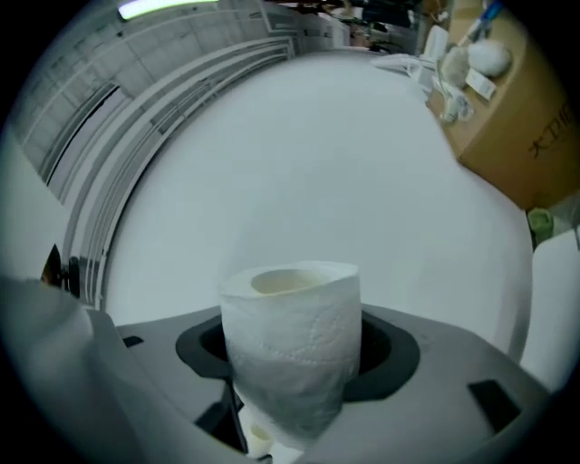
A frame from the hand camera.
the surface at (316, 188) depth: 14 in.
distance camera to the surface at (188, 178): 20 in.
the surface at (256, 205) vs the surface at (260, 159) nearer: The surface at (256, 205).
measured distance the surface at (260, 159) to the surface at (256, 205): 8 in.
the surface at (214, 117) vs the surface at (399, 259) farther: The surface at (214, 117).
